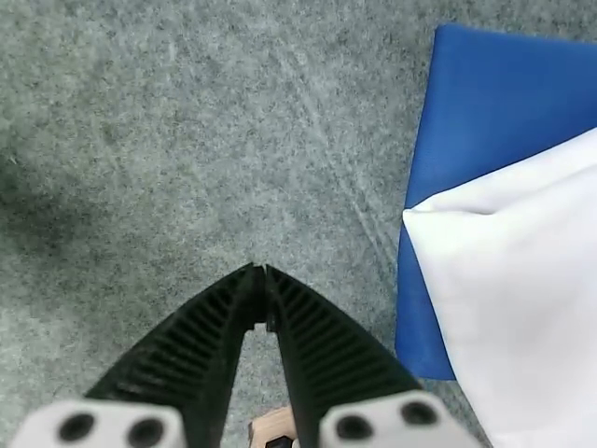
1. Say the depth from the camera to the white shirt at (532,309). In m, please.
Depth: 0.167 m.
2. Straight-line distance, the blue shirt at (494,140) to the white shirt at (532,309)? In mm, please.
Roughly 70 mm.
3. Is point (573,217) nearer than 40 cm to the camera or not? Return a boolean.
true
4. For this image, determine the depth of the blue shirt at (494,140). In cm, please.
The blue shirt at (494,140) sits about 17.8 cm away.
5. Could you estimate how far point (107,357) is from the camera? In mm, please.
Around 254 mm.
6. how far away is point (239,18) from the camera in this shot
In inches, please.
About 8.0 in.
